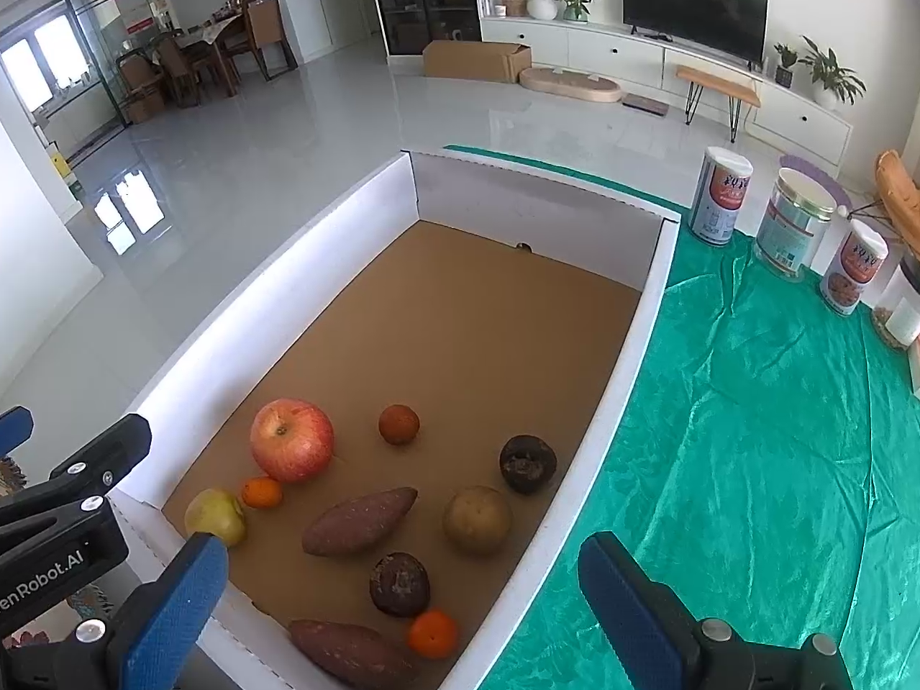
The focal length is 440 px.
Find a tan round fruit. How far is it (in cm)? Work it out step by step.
Location: (477, 519)
Endpoints: (469, 555), (485, 486)
Size in the image = √((485 - 469)² + (555 - 486)²) = 71 px
Real size ≈ 4.5 cm
Distance = focal length · real size / size in the image = 440 · 4.5 / 71 = 27.9 cm
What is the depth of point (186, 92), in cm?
308.1
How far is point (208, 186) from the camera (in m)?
1.878
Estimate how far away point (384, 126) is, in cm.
190.1
